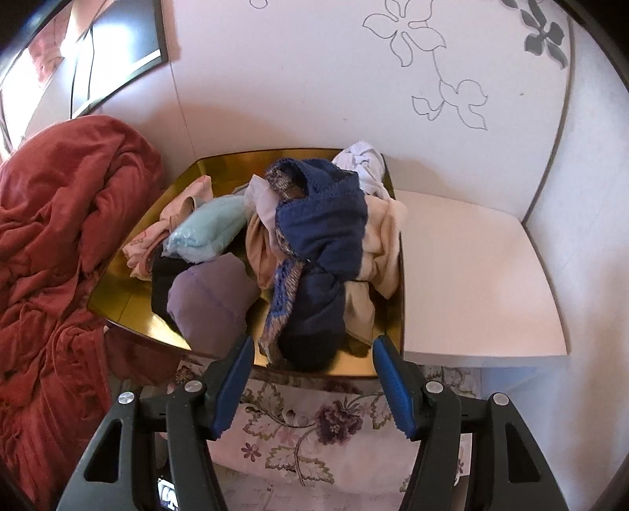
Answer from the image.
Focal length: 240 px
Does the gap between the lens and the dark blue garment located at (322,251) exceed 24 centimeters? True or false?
False
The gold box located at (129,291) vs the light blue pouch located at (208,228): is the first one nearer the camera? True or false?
False
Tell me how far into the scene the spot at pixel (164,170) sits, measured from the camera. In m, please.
0.35 meters
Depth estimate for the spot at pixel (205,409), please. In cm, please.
6 centimeters
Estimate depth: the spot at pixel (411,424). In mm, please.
60 millimeters
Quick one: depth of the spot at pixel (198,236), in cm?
16 centimeters
